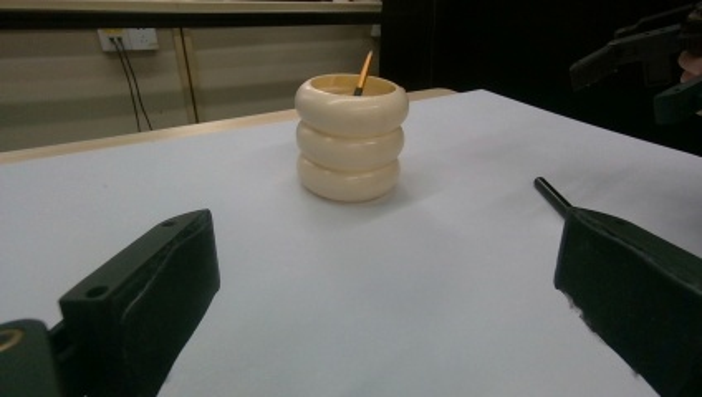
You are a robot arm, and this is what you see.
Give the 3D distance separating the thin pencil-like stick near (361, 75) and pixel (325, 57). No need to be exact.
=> About 1556 millimetres
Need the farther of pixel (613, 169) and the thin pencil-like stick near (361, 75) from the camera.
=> Pixel (613, 169)
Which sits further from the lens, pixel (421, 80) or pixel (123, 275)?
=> Pixel (421, 80)
